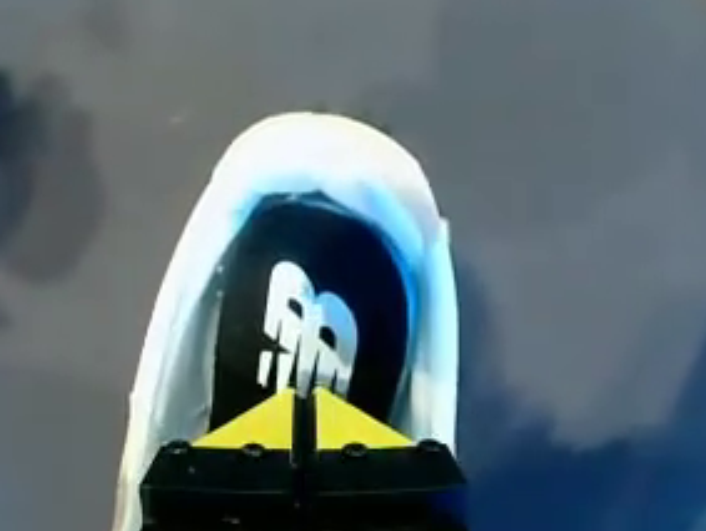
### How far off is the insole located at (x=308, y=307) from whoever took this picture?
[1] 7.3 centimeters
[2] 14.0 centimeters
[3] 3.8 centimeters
2

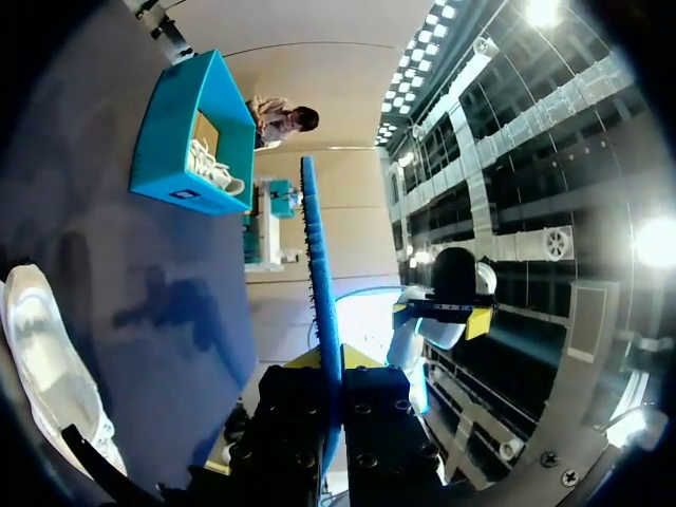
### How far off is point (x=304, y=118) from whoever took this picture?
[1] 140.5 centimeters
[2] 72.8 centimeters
1

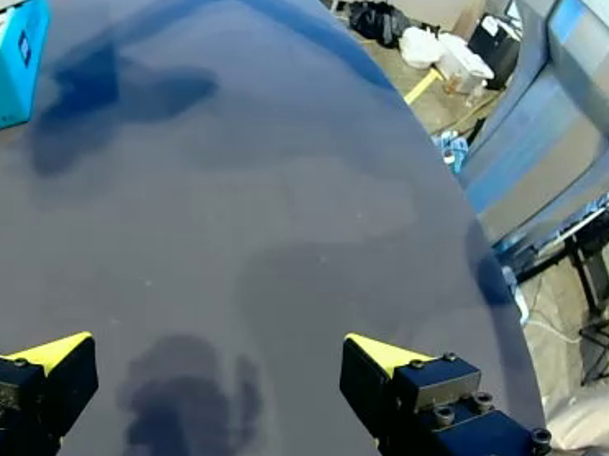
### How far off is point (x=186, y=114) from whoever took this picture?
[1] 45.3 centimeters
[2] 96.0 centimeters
1

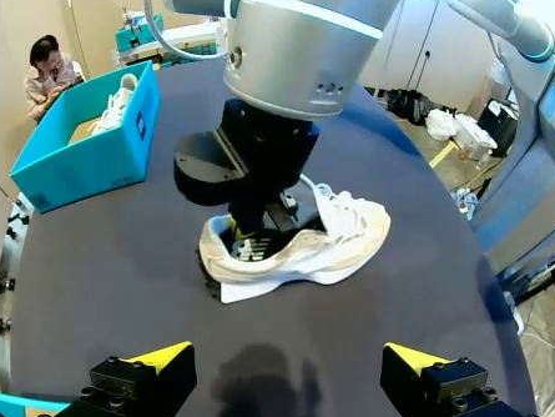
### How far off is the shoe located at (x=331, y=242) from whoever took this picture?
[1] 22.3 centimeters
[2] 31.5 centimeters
2

